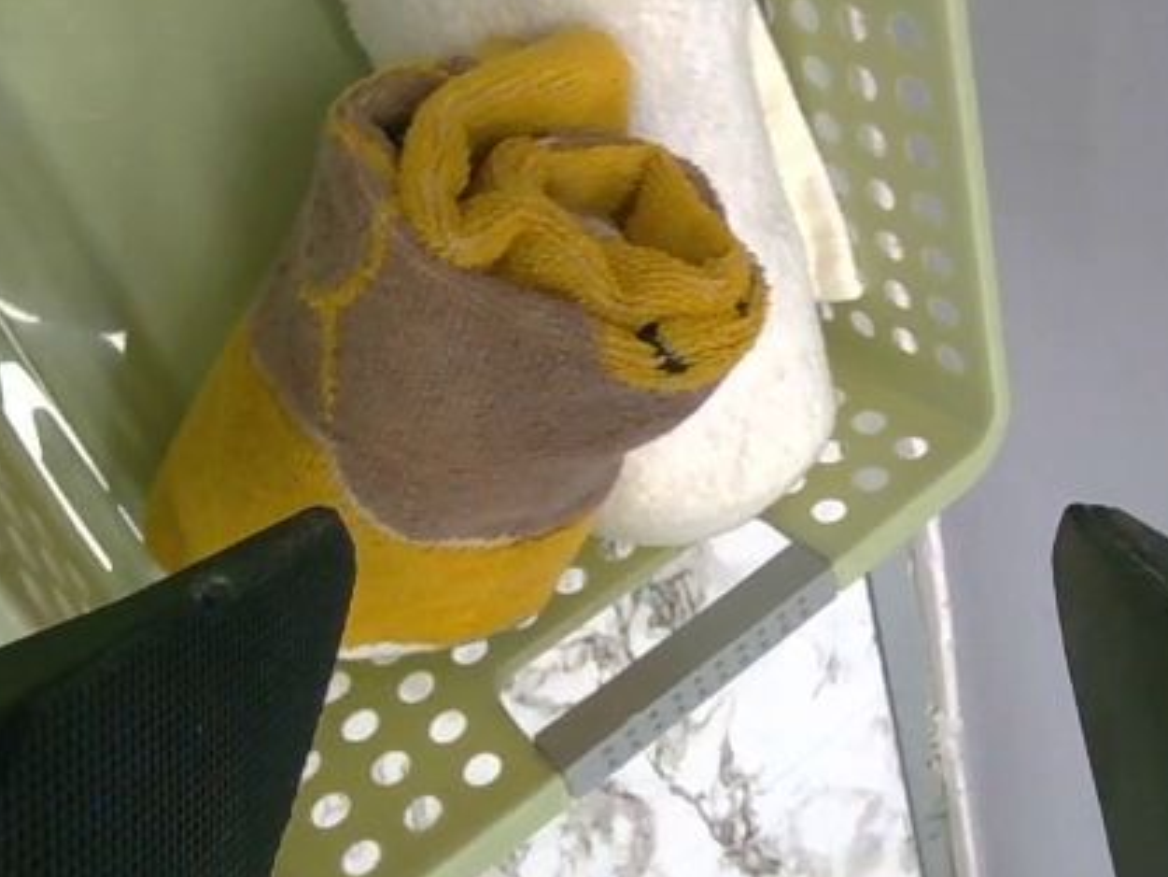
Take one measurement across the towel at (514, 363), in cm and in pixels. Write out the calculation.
Actual size ≈ 7.0 cm
Endpoints: (280, 250), (661, 434)
Size in pixels = √((661 − 280)² + (434 − 250)²) = 423 px
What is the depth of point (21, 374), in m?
0.240
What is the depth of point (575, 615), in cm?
29.2
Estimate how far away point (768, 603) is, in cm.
28.5
